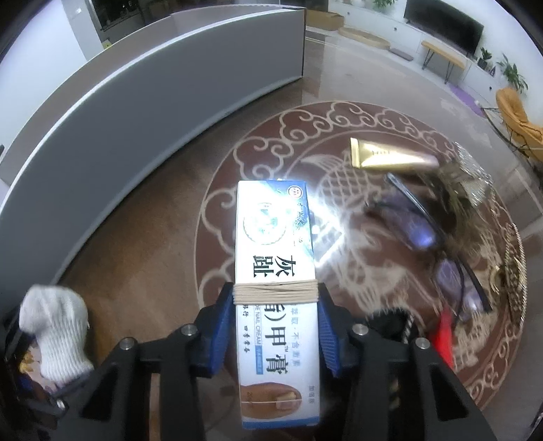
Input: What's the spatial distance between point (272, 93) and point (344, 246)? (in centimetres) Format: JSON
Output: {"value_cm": 18.8}
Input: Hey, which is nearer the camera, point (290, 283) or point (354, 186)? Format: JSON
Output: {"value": "point (290, 283)"}
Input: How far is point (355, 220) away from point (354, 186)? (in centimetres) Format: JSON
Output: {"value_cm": 2.8}
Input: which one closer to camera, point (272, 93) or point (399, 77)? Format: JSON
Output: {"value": "point (272, 93)"}
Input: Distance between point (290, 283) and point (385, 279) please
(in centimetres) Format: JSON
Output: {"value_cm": 7.1}
